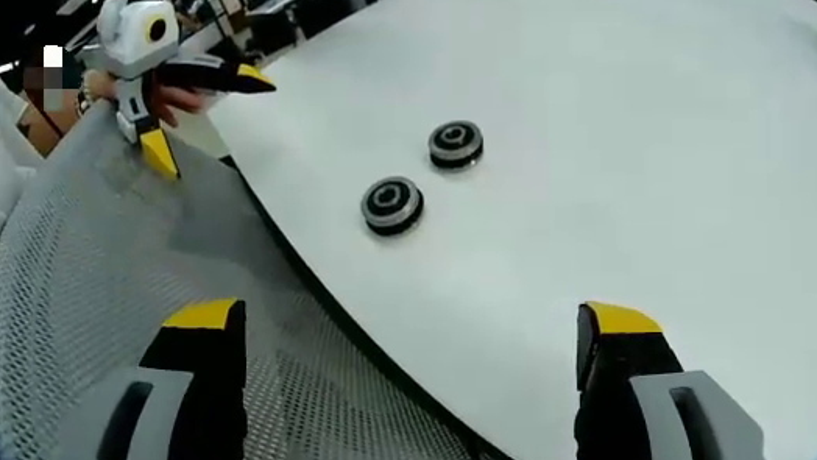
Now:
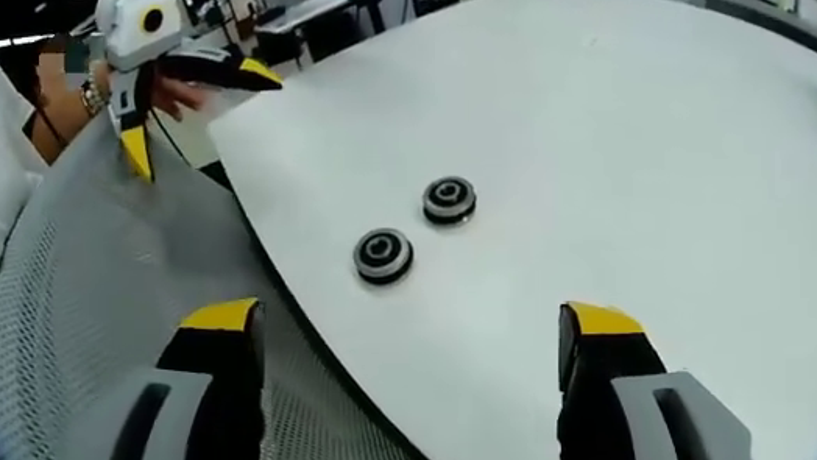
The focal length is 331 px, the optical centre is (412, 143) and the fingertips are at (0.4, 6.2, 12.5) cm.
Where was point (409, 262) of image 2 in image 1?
[419, 209]
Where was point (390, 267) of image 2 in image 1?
[399, 215]
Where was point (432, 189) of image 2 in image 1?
[438, 133]
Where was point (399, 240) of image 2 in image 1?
[408, 187]
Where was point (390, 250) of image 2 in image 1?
[398, 197]
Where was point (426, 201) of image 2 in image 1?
[432, 146]
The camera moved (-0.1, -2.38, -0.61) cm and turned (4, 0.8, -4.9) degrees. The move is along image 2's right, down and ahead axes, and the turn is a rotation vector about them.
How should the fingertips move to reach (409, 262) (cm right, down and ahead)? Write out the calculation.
Match in image 1: (419, 209)
Lens distortion: too large to triangulate
Depth ≈ 22.5 cm
Right of the camera ≈ -0.2 cm
Down from the camera ≈ 8.5 cm
Offset = (right, down, depth) - fingertips = (-0.2, 8.5, 22.5) - (0.4, 6.2, 12.5) = (-0.6, 2.3, 10.0) cm
Is that point where the fingertips would close? no
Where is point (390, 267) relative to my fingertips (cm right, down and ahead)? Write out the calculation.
Match in image 1: (399, 215)
Lens distortion: too large to triangulate
Depth ≈ 21.6 cm
Right of the camera ≈ -1.5 cm
Down from the camera ≈ 8.5 cm
Offset = (right, down, depth) - fingertips = (-1.5, 8.5, 21.6) - (0.4, 6.2, 12.5) = (-1.9, 2.3, 9.1) cm
Is that point where the fingertips would close? no
